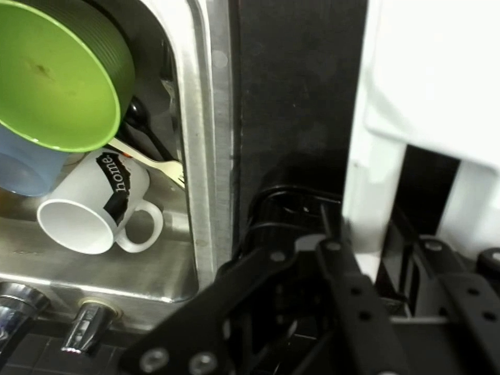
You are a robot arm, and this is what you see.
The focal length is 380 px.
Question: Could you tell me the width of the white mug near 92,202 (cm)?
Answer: 12.7 centimetres

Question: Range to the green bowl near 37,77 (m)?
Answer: 0.363 metres

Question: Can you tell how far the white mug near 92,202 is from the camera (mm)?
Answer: 414 millimetres

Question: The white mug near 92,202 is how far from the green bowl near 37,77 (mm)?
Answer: 133 millimetres

